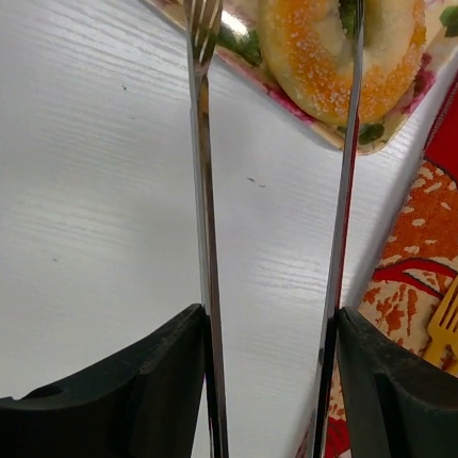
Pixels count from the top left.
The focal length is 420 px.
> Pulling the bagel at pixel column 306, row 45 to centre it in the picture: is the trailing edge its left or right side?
Right
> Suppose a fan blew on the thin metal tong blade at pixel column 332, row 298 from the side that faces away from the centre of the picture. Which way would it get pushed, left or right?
Left
